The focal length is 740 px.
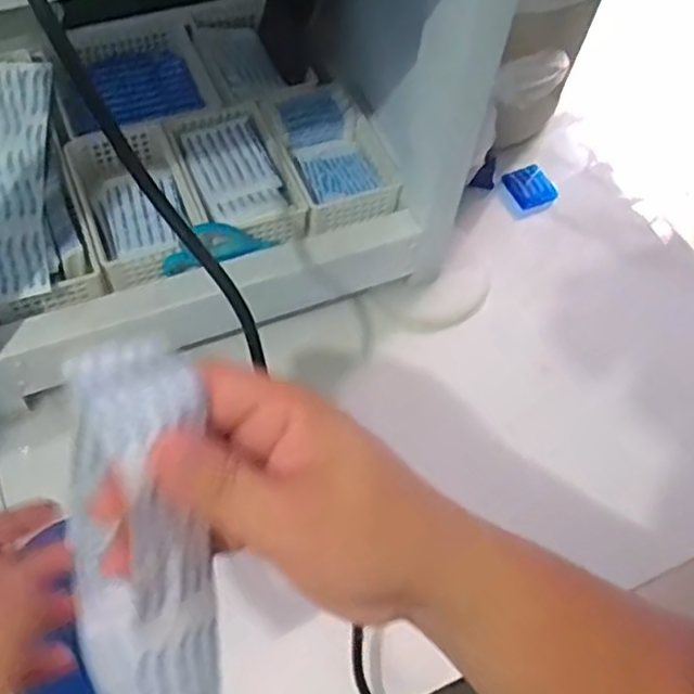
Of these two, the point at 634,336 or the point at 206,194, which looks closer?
the point at 206,194

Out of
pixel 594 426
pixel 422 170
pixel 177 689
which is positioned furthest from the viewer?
pixel 594 426

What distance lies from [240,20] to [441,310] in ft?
1.028

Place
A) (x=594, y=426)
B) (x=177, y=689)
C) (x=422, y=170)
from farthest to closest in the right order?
(x=594, y=426), (x=422, y=170), (x=177, y=689)

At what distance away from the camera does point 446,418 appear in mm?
577

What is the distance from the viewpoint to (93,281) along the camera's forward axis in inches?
19.52

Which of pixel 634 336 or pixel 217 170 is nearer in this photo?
pixel 217 170

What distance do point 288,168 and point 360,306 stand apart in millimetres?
125

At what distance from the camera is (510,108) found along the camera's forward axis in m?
0.588

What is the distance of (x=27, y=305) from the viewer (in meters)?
0.488

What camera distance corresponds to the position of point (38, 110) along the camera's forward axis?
0.555m

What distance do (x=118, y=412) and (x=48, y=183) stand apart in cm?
32.4

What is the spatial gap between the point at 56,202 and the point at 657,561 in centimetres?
48.4

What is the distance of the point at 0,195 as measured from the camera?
507 mm

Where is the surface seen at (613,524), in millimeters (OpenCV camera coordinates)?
(190, 127, 525)

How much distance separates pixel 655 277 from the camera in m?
0.618

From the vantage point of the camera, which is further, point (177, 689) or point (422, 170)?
point (422, 170)

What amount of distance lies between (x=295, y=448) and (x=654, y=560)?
0.349m

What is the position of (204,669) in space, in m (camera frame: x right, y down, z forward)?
(-0.060, 0.135, 0.308)

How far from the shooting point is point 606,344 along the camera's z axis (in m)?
0.607

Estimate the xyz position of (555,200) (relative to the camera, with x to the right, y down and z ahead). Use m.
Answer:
(0.189, -0.133, 0.666)

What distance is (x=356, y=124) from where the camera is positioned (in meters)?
0.589

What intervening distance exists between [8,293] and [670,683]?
42.1 cm
